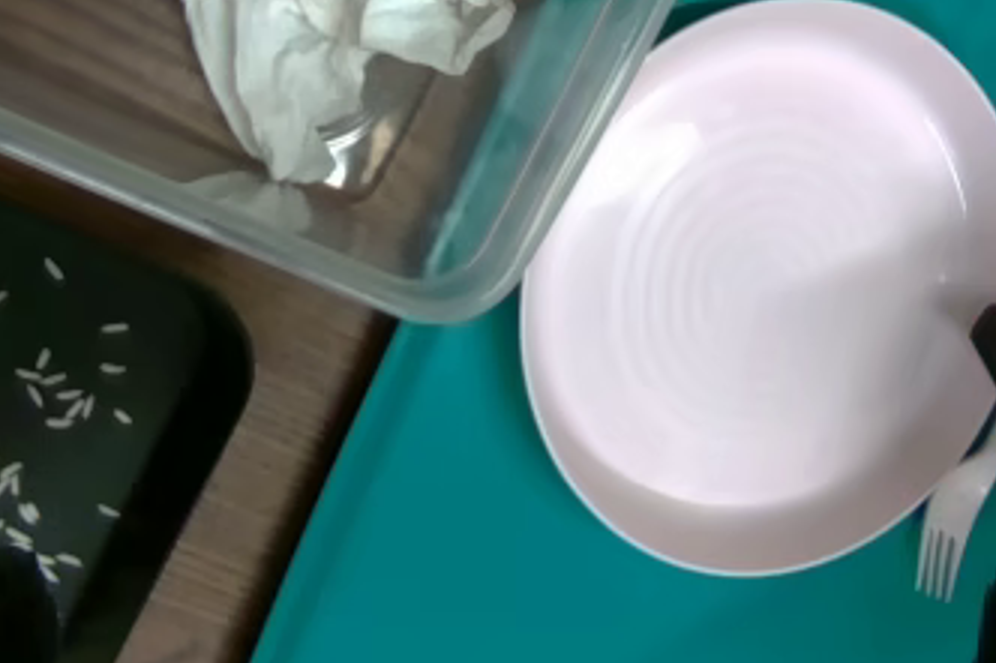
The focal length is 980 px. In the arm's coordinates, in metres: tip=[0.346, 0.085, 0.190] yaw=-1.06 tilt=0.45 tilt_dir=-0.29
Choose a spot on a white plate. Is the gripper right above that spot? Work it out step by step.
White plate: at (787, 244)
Where the gripper would land: (289, 274)
Offset right in the picture ~ 0.162 m
Offset up in the picture ~ 0.005 m
Picture right, in the arm's axes = (cos(yaw), sin(yaw)) = (cos(-1.06), sin(-1.06)) = (0.489, -0.872)
Picture up, in the arm's axes = (-sin(yaw), cos(yaw)) = (0.872, 0.489)
Move = offset right * picture right + offset up * picture up = 0.162 * (0.489, -0.872) + 0.005 * (0.872, 0.489) = (0.084, -0.139) m
New position = tip + move = (0.346, 0.085) + (0.084, -0.139) = (0.430, -0.054) m
Length of the move = sqrt(0.084**2 + (-0.139)**2) = 0.162 m
Lined up (within 0.02 m)? 0.162 >= 0.02, so no
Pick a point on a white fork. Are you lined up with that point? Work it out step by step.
White fork: at (958, 496)
Where the gripper would land: (289, 274)
Offset right in the picture ~ 0.241 m
Offset up in the picture ~ -0.093 m
Picture right, in the arm's axes = (cos(yaw), sin(yaw)) = (cos(-1.06), sin(-1.06)) = (0.489, -0.872)
Picture up, in the arm's axes = (-sin(yaw), cos(yaw)) = (0.872, 0.489)
Move = offset right * picture right + offset up * picture up = 0.241 * (0.489, -0.872) + (-0.093) * (0.872, 0.489) = (0.037, -0.256) m
New position = tip + move = (0.346, 0.085) + (0.037, -0.256) = (0.383, -0.171) m
Length of the move = sqrt(0.037**2 + (-0.256)**2) = 0.259 m
Lined up (within 0.02 m)? 0.259 >= 0.02, so no
